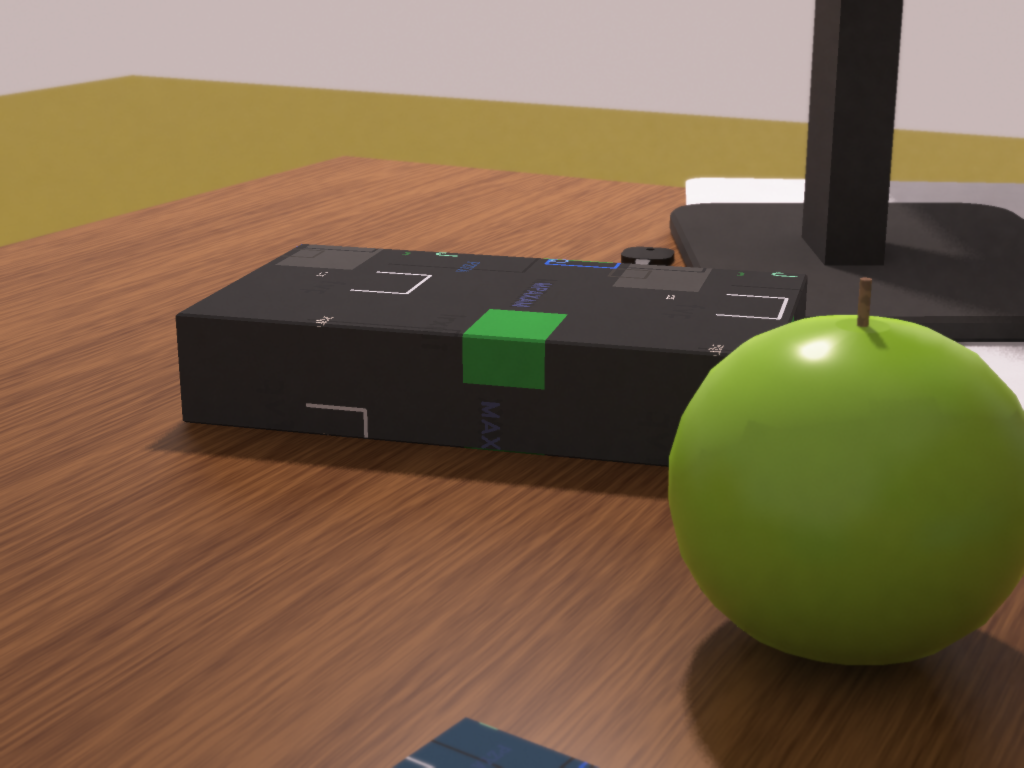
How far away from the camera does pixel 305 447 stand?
0.474 meters

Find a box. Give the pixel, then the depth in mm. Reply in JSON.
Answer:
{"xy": [472, 348], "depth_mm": 461}

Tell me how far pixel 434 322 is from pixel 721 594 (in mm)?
172

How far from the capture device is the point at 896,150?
15.571ft

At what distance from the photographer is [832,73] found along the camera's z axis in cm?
63.9

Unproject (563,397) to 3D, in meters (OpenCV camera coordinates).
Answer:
(0.015, 0.004, 0.458)

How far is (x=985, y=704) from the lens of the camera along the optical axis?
32.6cm

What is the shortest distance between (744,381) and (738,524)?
0.100ft

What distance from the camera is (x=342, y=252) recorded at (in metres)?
0.563

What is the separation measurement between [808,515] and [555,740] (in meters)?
0.068

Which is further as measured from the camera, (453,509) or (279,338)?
(279,338)

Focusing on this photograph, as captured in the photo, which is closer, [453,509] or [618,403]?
[453,509]

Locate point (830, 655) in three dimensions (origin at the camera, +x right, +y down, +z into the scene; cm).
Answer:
(6.6, 5.7, 32.4)

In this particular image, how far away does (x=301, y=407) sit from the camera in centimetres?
48.2

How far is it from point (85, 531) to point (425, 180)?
0.515 meters

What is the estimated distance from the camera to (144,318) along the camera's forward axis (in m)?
0.615

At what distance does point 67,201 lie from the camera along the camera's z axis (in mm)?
3997

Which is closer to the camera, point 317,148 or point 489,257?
point 489,257
